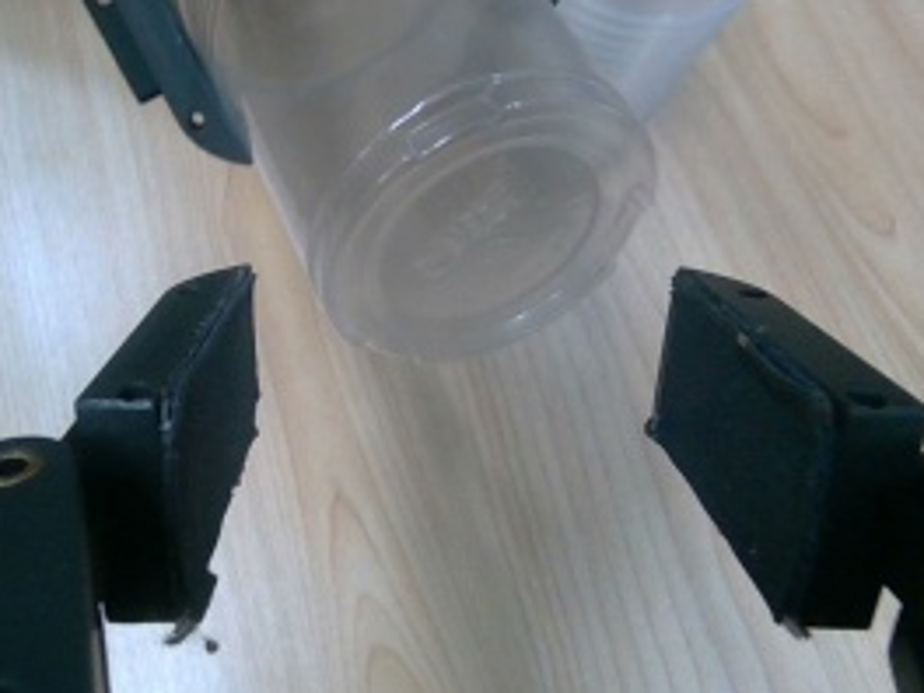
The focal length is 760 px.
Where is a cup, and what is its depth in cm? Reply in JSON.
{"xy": [453, 152], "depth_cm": 9.2}
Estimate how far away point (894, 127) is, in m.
0.296
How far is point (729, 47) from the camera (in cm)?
30.2
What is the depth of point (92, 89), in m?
0.277
